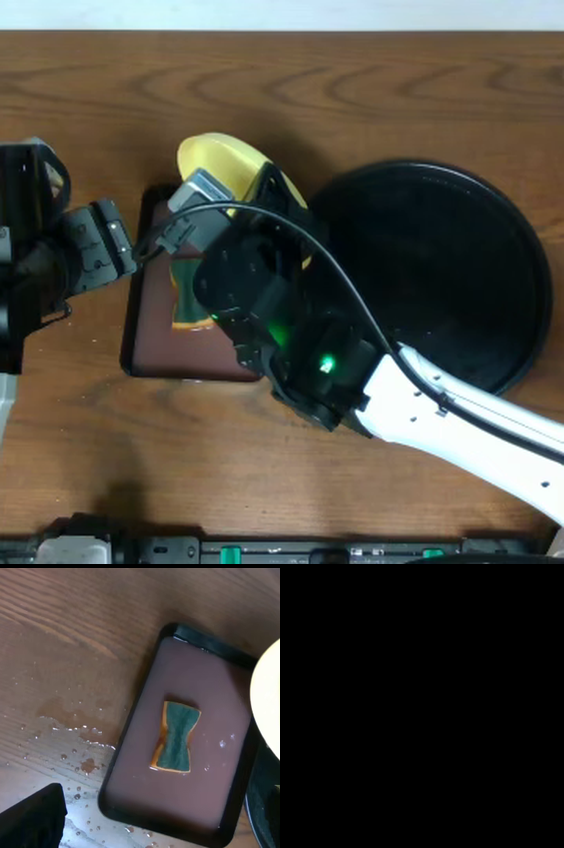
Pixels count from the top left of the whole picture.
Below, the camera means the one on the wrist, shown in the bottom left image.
In the gripper's forward direction, the gap from the tips to the rectangular dark-brown tray @ (142, 778) measures 20cm.
The rectangular dark-brown tray @ (142, 778) lies to the gripper's left.
